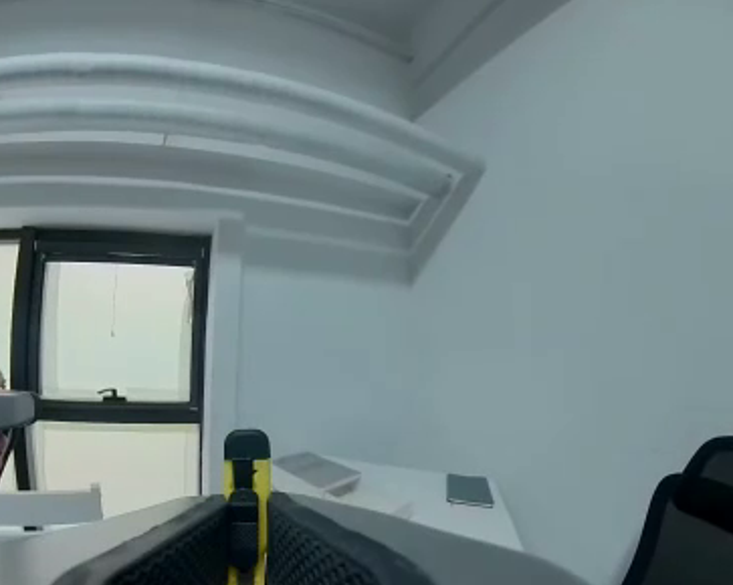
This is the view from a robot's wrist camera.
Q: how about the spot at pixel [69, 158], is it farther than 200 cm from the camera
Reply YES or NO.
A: NO
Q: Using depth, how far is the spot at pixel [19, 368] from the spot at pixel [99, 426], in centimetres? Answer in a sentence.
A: A string stretched from the spot at pixel [19, 368] to the spot at pixel [99, 426] would measure 48.6 cm.
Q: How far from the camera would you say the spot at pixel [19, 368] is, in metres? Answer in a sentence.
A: The estimated depth of the spot at pixel [19, 368] from the camera is 0.731 m.
